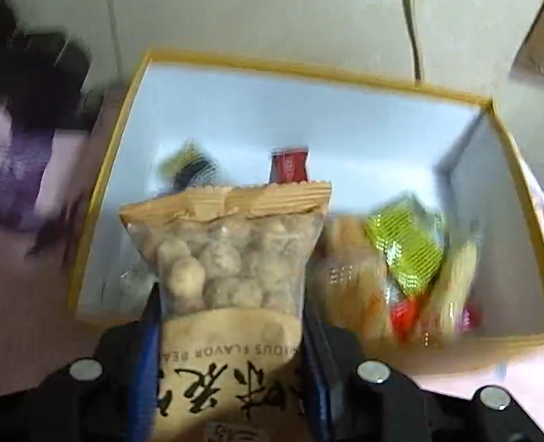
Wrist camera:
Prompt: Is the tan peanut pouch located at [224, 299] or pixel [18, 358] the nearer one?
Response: The tan peanut pouch located at [224, 299].

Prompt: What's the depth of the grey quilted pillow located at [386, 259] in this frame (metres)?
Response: I can't see the grey quilted pillow here.

